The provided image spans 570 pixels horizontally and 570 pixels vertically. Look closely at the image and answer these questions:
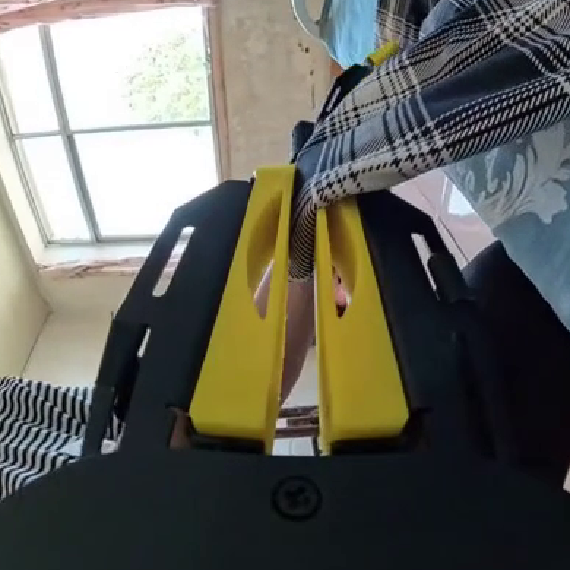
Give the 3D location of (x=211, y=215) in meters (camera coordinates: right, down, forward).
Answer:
(-0.018, -0.016, 0.098)

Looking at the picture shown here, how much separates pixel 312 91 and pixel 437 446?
12.976ft

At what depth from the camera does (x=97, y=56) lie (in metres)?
3.27

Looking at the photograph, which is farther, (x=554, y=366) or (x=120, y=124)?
(x=120, y=124)

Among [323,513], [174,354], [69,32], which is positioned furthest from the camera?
[69,32]

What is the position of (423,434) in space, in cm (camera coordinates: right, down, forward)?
(2.2, 2.6, 6.6)

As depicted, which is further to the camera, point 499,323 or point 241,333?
point 499,323

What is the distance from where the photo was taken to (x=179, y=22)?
10.121 ft

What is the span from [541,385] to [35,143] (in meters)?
4.90

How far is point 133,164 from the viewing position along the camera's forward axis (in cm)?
415.7

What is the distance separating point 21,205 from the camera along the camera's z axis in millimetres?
4194

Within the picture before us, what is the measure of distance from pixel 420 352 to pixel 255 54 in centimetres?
386.2

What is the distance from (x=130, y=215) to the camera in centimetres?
463.1

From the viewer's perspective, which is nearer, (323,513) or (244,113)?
(323,513)

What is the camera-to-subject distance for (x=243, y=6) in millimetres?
2986

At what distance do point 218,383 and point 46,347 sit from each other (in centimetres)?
566.6

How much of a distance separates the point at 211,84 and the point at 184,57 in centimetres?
35.8

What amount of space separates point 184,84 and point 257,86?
0.72 meters

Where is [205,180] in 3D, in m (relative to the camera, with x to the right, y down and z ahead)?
(-0.858, -1.092, 4.242)

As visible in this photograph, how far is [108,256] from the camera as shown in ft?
15.66

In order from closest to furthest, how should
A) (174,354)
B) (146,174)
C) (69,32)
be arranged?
(174,354), (69,32), (146,174)

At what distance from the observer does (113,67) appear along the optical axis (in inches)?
132.42

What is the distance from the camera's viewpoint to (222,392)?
0.07 meters
